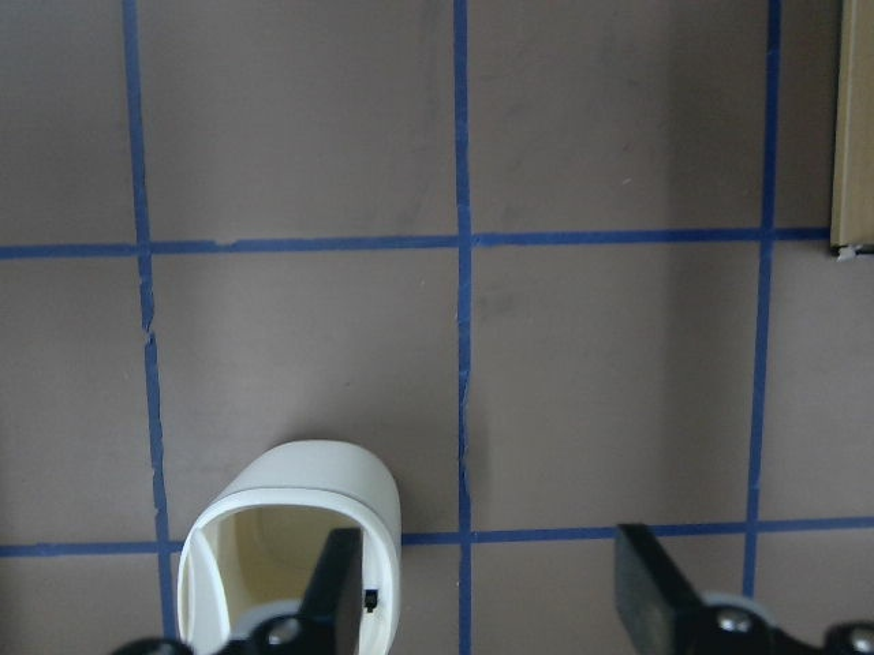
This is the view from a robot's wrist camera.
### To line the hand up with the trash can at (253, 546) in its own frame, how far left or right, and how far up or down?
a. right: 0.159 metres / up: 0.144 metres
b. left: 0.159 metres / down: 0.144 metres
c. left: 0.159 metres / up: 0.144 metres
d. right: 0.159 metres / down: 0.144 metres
b

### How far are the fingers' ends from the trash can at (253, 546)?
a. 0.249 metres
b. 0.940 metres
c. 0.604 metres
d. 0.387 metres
d

